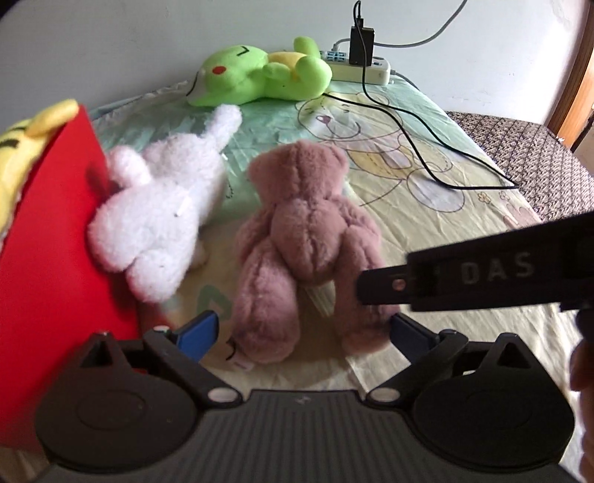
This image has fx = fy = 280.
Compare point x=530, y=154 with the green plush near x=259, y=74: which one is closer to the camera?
The green plush near x=259, y=74, I think.
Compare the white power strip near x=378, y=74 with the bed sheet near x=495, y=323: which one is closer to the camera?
The bed sheet, I think.
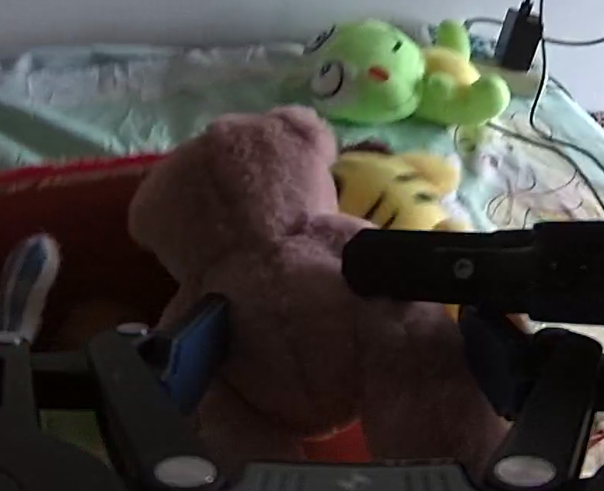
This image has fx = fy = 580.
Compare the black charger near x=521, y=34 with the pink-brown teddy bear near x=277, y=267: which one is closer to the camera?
The pink-brown teddy bear, I think.
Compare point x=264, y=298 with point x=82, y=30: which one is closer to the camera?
Point x=264, y=298, I think.
